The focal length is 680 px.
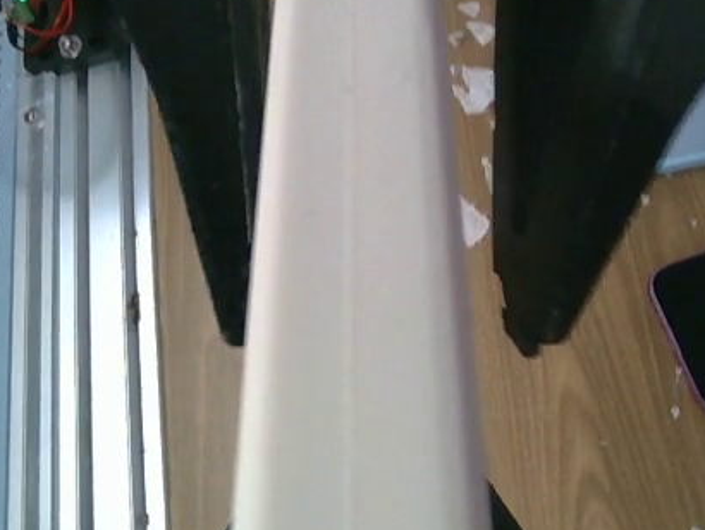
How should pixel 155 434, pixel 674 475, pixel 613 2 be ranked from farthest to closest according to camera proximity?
pixel 155 434, pixel 674 475, pixel 613 2

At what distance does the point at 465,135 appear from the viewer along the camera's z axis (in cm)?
35.1

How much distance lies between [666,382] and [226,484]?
0.697 feet

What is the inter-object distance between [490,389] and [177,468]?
0.16 metres

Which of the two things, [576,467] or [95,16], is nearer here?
[576,467]

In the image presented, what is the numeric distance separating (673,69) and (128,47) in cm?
40.9

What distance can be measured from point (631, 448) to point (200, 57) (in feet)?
0.95

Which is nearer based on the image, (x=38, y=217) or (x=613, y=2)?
(x=613, y=2)

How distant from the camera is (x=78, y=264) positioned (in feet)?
1.27

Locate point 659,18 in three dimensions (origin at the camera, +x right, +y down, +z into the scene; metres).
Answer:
(0.029, -0.023, 0.061)

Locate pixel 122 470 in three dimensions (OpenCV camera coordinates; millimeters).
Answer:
(-117, 105, 349)

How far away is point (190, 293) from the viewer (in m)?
0.37

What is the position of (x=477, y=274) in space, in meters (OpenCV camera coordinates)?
(0.062, 0.004, 0.332)

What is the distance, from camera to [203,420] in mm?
346

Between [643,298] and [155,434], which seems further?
[155,434]

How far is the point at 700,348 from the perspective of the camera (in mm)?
292

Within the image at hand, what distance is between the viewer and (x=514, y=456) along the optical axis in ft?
1.00

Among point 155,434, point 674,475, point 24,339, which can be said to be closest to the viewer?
point 674,475

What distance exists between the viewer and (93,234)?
1.281ft

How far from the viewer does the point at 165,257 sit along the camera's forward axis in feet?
1.23

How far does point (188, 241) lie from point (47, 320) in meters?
0.09

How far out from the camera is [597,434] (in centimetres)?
30.0

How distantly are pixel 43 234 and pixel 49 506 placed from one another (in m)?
0.15
